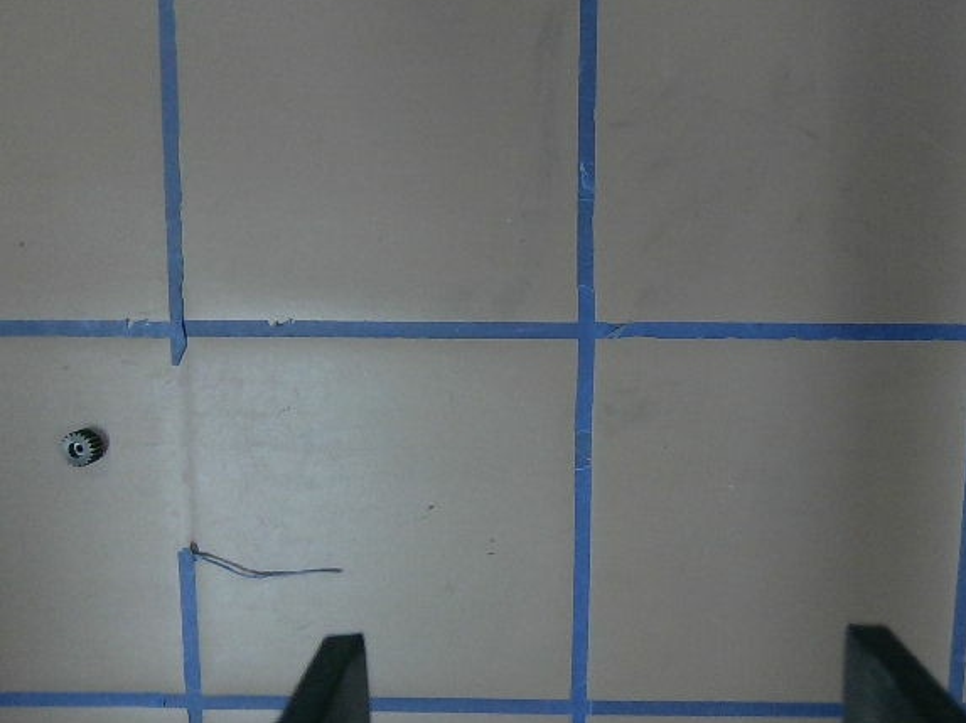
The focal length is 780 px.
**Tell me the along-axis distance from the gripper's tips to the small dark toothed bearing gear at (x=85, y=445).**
31.2 centimetres.

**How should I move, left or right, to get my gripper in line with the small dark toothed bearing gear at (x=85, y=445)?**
Left.

